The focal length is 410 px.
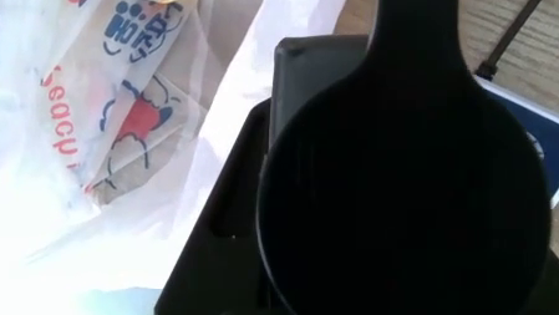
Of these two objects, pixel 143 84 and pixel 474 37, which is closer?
pixel 474 37

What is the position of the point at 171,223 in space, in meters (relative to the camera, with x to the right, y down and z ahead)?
(-0.051, 0.031, 0.200)

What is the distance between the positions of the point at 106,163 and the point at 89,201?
29mm

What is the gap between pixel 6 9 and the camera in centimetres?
26.0

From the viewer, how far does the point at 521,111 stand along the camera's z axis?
0.486 ft

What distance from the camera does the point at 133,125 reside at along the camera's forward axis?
0.996 ft

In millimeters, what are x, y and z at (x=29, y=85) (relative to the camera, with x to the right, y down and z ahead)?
(-162, -47, 273)

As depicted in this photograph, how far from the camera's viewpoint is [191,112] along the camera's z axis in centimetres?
28.1

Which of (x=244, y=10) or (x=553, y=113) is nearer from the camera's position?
(x=553, y=113)

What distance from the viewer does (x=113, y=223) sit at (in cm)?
20.7

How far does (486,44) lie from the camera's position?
20.4 centimetres

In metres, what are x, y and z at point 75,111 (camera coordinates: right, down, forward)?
(-0.143, -0.033, 0.294)

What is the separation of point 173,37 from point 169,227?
0.137 metres

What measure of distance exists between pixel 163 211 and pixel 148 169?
0.380 feet

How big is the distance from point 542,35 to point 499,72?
0.026m

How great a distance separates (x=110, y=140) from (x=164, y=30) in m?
0.090

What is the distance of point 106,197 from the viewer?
31.5cm

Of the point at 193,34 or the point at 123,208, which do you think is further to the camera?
the point at 193,34

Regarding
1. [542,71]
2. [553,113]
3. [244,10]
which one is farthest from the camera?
[244,10]

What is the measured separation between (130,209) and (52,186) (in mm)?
111

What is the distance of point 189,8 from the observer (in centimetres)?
27.2

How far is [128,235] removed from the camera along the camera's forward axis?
8.06 inches

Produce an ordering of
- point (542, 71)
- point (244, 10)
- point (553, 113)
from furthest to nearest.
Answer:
1. point (244, 10)
2. point (542, 71)
3. point (553, 113)
